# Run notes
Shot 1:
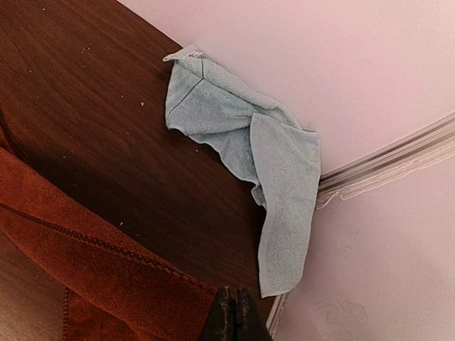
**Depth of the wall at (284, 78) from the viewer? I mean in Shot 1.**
about 15.2 inches

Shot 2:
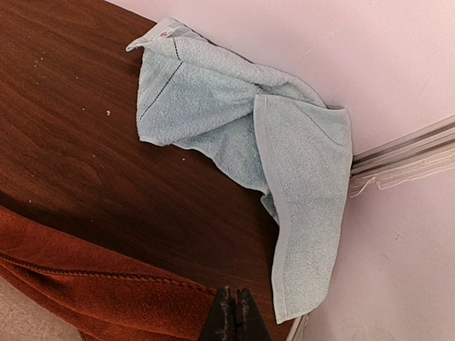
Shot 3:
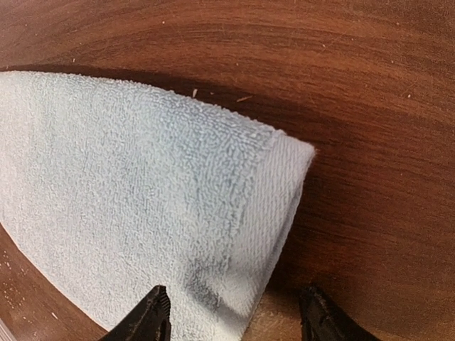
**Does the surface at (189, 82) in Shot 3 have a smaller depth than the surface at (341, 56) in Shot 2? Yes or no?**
yes

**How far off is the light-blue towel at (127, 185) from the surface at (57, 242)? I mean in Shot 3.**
about 3.5 inches

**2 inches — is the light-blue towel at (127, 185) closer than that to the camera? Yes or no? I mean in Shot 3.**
no

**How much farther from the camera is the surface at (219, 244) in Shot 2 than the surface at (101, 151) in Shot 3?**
5.9 inches

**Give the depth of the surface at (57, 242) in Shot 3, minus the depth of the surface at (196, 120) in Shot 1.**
-8.0 inches

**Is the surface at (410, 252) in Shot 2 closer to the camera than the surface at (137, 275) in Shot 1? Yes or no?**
no

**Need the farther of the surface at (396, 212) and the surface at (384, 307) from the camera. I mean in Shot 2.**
the surface at (396, 212)

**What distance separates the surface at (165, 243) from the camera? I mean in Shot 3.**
about 4.1 inches

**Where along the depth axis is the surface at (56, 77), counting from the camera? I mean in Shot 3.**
about 4.9 inches

